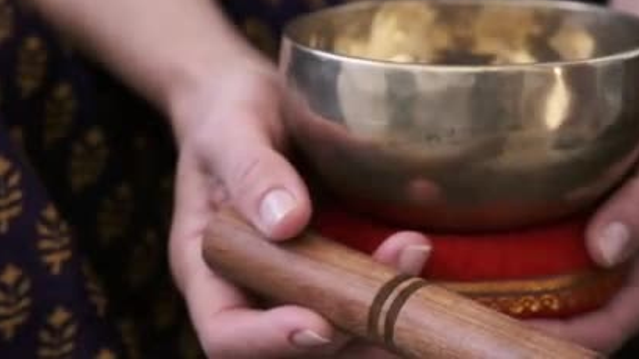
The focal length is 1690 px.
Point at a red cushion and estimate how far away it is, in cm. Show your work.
Position in the image: (497, 263)
Opposite edges: (313, 222), (616, 287)
Size in the image = sqrt((616 - 313)^2 + (287 - 222)^2) = 310 px
Real size ≈ 10.3 cm
Distance from the camera = focal length * real size / size in the image = 1690 * 10.3 / 310 = 56.2 cm
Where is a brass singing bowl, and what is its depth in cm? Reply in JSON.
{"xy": [471, 106], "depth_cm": 52.3}
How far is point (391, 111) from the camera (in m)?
0.532
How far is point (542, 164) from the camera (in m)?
0.538
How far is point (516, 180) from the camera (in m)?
0.539
